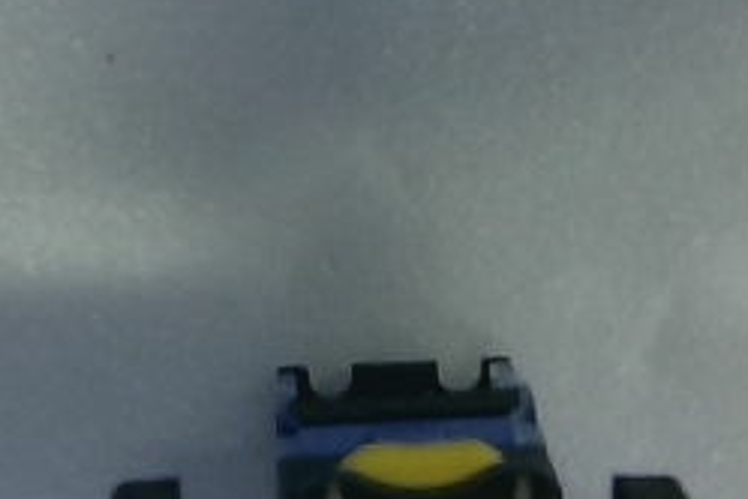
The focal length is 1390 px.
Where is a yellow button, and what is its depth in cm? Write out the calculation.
Position in the image: (455, 461)
Endpoints: (340, 467), (497, 467)
Span in the image = 497 - 340 = 157 px
Real span ≈ 1.6 cm
Depth = focal length × real span / span in the image = 1390 × 1.6 / 157 = 14.2 cm
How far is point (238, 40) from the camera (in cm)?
17.2
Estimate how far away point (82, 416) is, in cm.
17.8
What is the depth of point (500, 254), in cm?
17.6
